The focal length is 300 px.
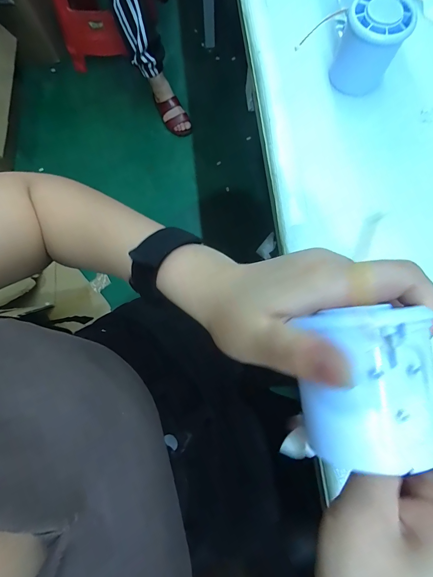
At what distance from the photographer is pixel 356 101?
0.305m

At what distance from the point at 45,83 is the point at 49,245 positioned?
4.484 feet

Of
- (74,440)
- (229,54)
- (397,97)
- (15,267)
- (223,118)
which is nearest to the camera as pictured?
(74,440)

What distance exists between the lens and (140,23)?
91.4cm

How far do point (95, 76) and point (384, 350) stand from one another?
1.517 metres

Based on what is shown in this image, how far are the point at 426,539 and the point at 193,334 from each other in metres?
0.281

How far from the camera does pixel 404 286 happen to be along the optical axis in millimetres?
121

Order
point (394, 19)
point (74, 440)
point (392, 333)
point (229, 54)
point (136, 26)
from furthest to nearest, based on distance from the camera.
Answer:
1. point (229, 54)
2. point (136, 26)
3. point (394, 19)
4. point (74, 440)
5. point (392, 333)

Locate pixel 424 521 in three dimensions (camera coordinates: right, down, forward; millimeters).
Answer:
(78, 88, 111)

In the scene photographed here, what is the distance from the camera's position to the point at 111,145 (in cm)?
124.0

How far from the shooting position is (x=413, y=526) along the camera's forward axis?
0.367ft

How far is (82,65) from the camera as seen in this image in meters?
1.193

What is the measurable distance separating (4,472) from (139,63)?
1240 mm

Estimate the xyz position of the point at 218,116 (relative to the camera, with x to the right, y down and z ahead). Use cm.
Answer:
(0.7, -66.4, 115.6)

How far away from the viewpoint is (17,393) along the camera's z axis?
138 mm

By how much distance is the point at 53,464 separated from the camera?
0.433 ft

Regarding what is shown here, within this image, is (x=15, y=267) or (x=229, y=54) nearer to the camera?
(x=15, y=267)

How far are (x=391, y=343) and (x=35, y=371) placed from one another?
0.163 m

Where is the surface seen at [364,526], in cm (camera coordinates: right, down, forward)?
(5.7, 9.2, 11.2)

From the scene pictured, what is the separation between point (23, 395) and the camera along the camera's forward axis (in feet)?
0.458

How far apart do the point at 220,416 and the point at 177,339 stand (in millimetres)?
105

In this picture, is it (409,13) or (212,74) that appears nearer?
(409,13)

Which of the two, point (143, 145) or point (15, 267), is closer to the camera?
point (15, 267)
